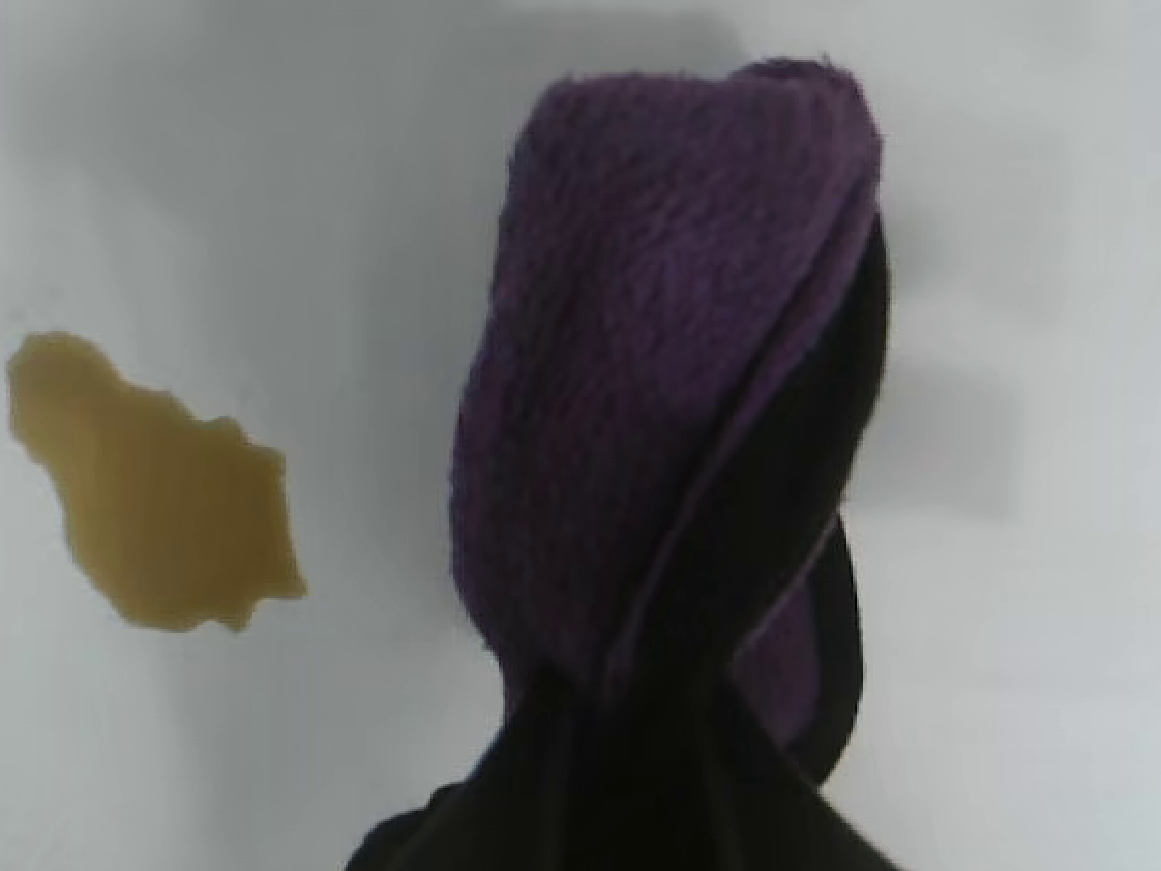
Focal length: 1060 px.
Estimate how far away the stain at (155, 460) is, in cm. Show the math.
Actual size: about 6.2 cm
Edge pixels: (102, 350), (237, 630)
Size in pixels = sqrt((237 - 102)^2 + (630 - 350)^2) = 311 px
Depth = focal length * actual size / size in pixels = 1060 * 6.2 / 311 = 21.1 cm
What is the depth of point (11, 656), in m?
0.239
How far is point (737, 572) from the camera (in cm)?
12.2
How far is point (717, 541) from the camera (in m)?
0.121
